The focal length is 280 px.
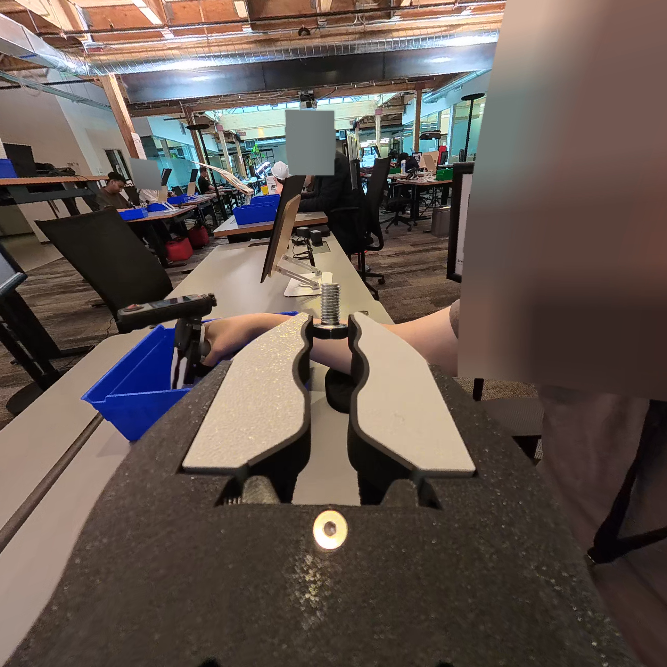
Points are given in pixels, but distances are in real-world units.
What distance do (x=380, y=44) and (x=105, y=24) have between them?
413.5cm

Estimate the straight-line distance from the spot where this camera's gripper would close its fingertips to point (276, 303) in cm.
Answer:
81.8

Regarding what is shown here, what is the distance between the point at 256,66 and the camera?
4.765 m

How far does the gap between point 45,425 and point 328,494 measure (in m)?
0.516

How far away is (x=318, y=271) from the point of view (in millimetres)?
1114

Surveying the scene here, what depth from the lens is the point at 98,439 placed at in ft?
1.465

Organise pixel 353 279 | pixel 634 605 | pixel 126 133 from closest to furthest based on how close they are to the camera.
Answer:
pixel 634 605
pixel 353 279
pixel 126 133

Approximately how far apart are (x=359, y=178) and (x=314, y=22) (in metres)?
4.537

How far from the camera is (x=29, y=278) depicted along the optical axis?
4302 mm

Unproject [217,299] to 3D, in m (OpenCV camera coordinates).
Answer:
(-0.417, -0.122, 1.009)

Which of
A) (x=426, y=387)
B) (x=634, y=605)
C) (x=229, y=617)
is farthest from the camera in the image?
(x=634, y=605)

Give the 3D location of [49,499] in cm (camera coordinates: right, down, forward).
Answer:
(-37.3, 21.7, 36.7)

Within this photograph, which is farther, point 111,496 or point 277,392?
point 277,392

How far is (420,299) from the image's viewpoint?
2416 millimetres

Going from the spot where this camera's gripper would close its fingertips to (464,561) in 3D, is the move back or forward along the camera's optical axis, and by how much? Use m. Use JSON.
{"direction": "back", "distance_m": 0.098}

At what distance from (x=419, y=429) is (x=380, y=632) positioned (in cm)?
4.1

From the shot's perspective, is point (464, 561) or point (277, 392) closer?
point (464, 561)

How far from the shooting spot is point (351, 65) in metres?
4.814

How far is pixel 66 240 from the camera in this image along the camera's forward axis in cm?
108.3

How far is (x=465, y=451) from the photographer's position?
67mm

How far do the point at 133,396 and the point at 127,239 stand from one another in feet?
4.480

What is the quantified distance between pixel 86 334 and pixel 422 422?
127.18 inches

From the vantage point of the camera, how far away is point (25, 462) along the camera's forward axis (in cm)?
42.1

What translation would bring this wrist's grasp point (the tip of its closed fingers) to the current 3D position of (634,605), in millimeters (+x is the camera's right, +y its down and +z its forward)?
(265, 247, 101)

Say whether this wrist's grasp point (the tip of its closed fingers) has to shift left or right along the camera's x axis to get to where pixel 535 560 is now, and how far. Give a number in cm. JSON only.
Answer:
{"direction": "right", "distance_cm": 3.7}

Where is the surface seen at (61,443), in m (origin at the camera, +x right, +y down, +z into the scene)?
(-0.435, 0.176, 0.447)

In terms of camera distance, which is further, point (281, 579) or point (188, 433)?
point (188, 433)
